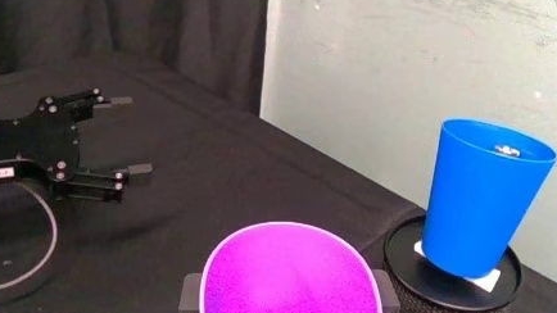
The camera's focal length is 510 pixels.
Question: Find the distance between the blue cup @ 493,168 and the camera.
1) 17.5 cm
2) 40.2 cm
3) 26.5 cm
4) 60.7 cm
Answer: 3) 26.5 cm

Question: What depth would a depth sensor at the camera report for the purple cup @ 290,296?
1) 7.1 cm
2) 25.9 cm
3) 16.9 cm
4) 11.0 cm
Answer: 3) 16.9 cm

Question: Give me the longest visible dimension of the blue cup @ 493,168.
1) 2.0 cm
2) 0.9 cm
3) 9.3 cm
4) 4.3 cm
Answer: 3) 9.3 cm

